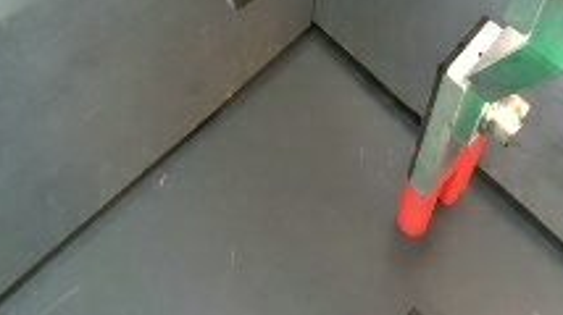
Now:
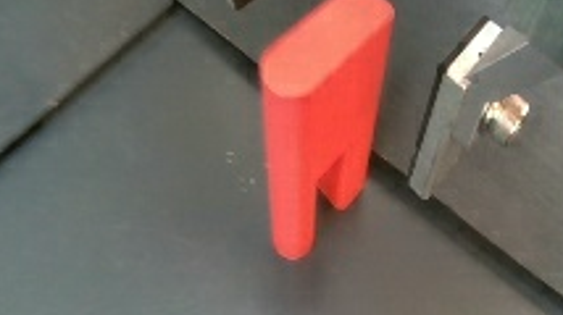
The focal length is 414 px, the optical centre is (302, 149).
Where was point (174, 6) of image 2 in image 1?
[311, 27]
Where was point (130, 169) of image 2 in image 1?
[286, 153]
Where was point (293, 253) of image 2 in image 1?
[413, 231]
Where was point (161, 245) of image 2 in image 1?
[315, 213]
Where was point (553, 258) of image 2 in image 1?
out of view
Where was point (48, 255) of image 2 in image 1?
[233, 209]
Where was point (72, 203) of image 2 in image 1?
[246, 173]
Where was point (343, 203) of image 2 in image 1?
[449, 199]
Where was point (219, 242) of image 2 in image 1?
[357, 216]
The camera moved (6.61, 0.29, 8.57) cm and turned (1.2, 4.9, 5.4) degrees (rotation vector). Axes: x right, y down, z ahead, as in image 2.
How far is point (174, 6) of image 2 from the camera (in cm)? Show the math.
Same point in image 1: (311, 27)
Lens distortion: small, but non-square pixels can throw off triangulation
Depth by eye ≈ 33.1 cm
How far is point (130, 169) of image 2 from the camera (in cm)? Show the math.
Same point in image 1: (286, 153)
Lens distortion: small
With the camera's turn undone = (286, 153) rotated by (-1.2, -4.9, -5.4) degrees = (251, 165)
Shift in x = 251 - 130 = 121 px
Pixels from centre = 251 - 302 = -51 px
Depth = (focal length · move right - pixels from centre · move ahead) / shift = (414 · 6.61 - (-51) · 8.57) / 121 = (2736.54 - (-437.07)) / 121 = 3173.61 / 121 = 26.2 cm
